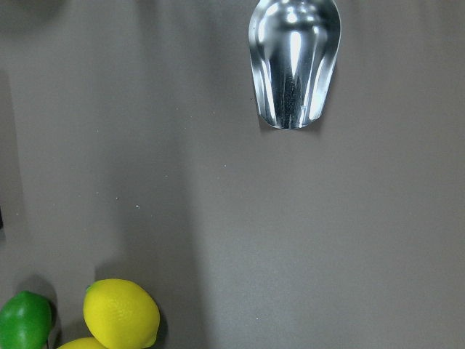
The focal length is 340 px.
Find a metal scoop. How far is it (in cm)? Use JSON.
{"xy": [294, 34], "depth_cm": 36.5}
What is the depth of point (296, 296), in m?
0.394
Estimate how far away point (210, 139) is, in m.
0.397
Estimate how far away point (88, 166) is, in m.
0.404
